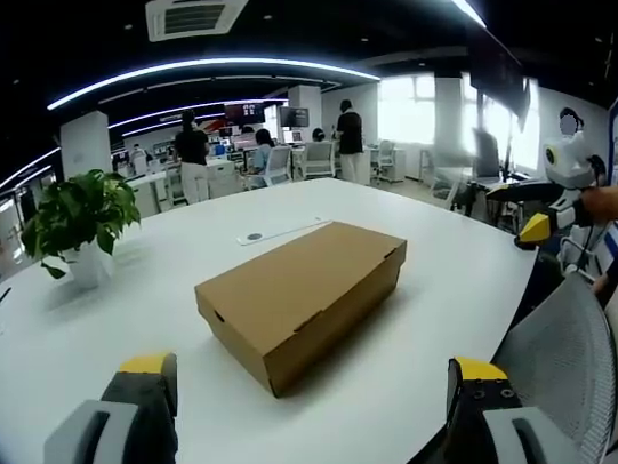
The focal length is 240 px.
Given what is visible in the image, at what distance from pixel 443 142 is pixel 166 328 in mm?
4893

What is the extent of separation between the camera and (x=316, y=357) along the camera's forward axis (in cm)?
26.9

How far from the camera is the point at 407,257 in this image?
20.36 inches

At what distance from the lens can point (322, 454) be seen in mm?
161

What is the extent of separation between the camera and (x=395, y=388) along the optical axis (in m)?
0.229

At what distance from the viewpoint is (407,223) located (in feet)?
2.322

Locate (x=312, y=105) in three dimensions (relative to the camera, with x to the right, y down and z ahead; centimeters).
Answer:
(7.6, -330.7, 569.1)

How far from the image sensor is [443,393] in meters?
0.207

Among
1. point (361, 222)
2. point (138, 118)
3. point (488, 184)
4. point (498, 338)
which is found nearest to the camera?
point (498, 338)

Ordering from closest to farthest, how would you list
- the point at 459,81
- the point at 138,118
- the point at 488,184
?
the point at 488,184 → the point at 459,81 → the point at 138,118

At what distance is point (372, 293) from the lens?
33.3cm

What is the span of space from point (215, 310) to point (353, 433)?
20.5cm

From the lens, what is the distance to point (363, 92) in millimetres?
5017

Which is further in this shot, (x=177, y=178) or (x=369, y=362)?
(x=177, y=178)

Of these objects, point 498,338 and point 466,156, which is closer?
point 498,338

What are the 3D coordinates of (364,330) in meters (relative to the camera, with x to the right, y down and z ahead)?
(0.082, 0.144, 0.325)

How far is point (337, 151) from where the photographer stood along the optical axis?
11.929 ft

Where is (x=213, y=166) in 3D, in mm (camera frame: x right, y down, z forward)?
(-1214, -844, 2812)

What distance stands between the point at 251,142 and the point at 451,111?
3.630 metres

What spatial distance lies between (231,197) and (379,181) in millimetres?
3950

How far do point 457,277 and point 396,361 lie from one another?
26.5 centimetres

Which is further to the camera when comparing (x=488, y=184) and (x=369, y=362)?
(x=488, y=184)

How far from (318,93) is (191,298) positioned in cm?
651.7
